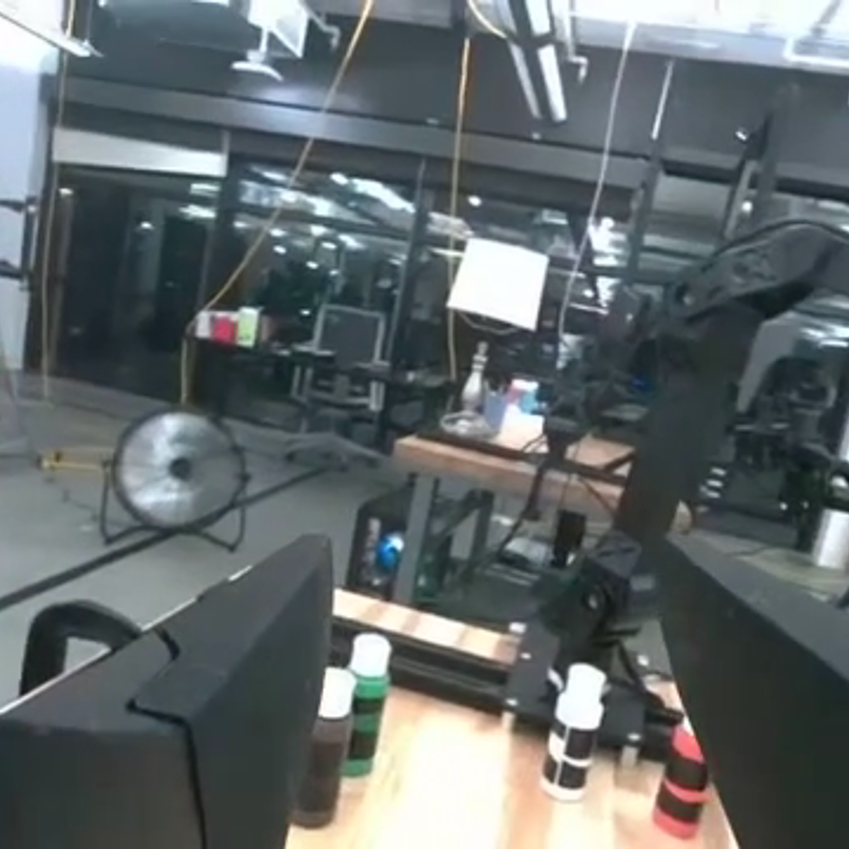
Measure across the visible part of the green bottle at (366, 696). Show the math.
True size ≈ 10.4 cm
Opposite edges: (361, 775), (370, 636)
Apparent size = √((370 − 361)² + (775 − 636)²) = 139 px
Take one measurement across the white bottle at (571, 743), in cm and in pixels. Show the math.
True size ≈ 10.4 cm
Opposite edges: (559, 798), (589, 667)
Apparent size = √((589 − 559)² + (798 − 667)²) = 134 px
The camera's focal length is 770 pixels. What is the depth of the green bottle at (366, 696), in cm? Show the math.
Depth = focal length × true size ÷ apparent size = 770 × 10.4 ÷ 139 = 57.6 cm
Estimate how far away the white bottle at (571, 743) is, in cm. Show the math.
Depth = focal length × true size ÷ apparent size = 770 × 10.4 ÷ 134 = 59.8 cm
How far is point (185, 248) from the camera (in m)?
5.035
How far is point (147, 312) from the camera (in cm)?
511.5
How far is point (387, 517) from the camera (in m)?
2.662
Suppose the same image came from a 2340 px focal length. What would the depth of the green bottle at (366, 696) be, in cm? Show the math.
Depth = focal length × true size ÷ apparent size = 2340 × 10.4 ÷ 139 = 175.1 cm
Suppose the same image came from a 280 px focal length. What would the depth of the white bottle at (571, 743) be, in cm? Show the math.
Depth = focal length × true size ÷ apparent size = 280 × 10.4 ÷ 134 = 21.7 cm
